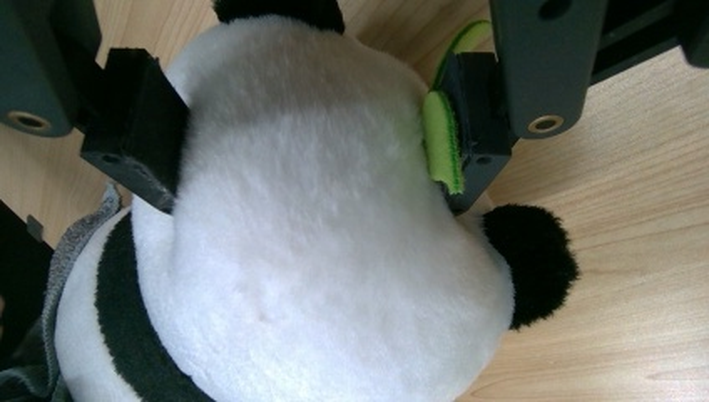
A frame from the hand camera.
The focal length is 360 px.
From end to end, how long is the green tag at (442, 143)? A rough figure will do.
1 in
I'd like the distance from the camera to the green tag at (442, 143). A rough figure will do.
3 in
